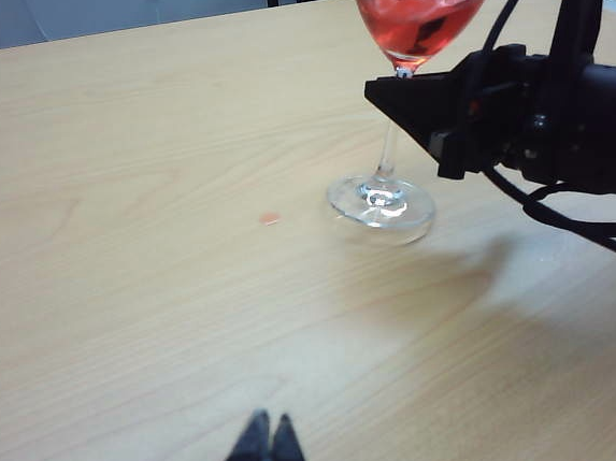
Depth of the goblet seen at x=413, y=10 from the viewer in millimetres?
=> 244 millimeters
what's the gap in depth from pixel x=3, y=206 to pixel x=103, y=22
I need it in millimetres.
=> 1322 millimeters
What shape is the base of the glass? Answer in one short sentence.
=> The base of the glass is a flat, round disc.
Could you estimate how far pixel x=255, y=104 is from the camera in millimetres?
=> 467 millimeters
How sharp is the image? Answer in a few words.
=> Slightly soft and grainy
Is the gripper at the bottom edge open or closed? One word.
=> Closed
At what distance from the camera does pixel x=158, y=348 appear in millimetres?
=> 246 millimeters
